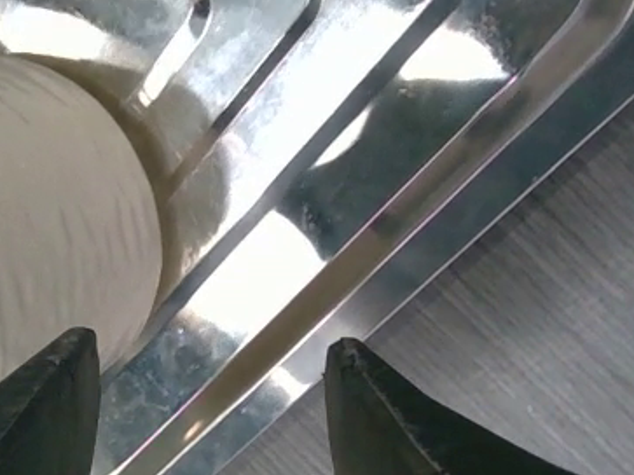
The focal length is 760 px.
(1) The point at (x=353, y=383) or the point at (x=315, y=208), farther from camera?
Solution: The point at (x=315, y=208)
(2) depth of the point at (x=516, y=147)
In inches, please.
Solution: 7.2in
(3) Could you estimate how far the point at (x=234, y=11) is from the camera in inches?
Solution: 7.6in
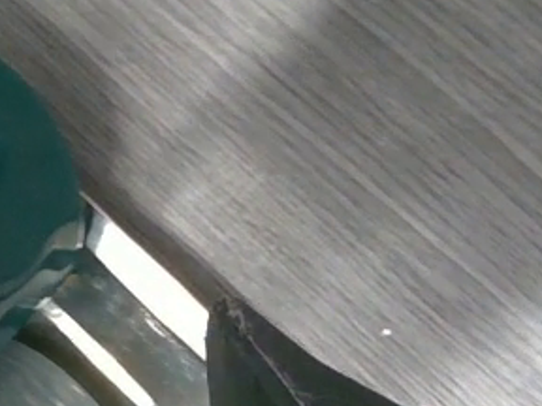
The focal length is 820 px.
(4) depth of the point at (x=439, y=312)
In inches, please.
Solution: 7.8in
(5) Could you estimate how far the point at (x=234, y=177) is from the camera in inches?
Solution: 8.0in
